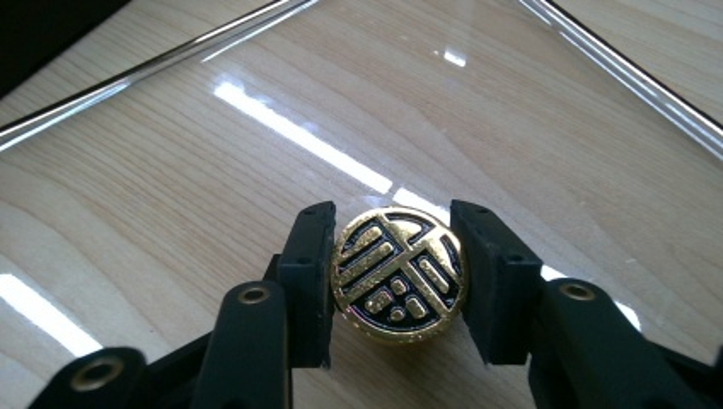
To close the gap between the round black-and-gold medallion and the light by moving only the light, which way should the arm slide it in the image, right or left?
right
Laying a cloth over one half of the frame, right or left, which half leaves the light covered?
left
Moving the light and the round black-and-gold medallion only sideways so that one eclipses the other as seen from the camera, which does the eclipsing, the light or the round black-and-gold medallion?
the round black-and-gold medallion
